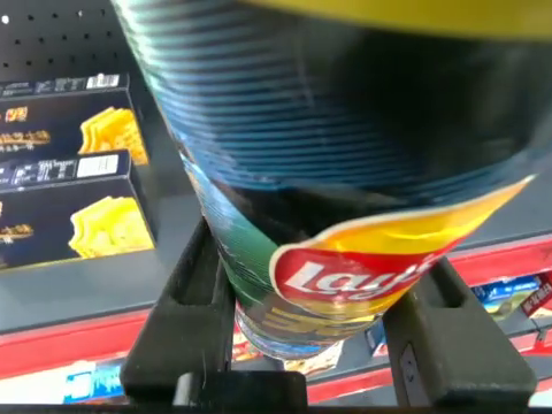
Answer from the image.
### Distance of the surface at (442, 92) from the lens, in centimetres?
3.5

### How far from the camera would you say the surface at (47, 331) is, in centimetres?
32.0

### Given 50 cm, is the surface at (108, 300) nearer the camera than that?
yep

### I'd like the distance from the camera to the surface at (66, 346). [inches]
12.9

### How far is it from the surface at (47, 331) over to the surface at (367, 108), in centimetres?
36.9

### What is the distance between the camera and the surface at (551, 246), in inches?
16.4

